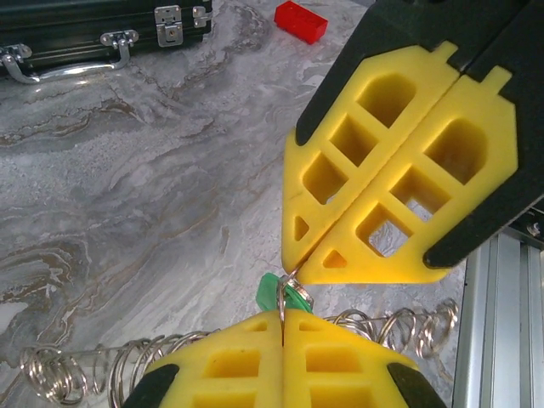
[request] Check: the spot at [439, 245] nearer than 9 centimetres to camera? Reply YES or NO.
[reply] YES
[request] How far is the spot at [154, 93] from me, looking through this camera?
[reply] From where the picture was taken, the spot at [154, 93] is about 0.338 metres away.
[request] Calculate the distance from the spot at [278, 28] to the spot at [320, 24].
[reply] Measured point to point, the spot at [278, 28] and the spot at [320, 24] are 0.057 metres apart.
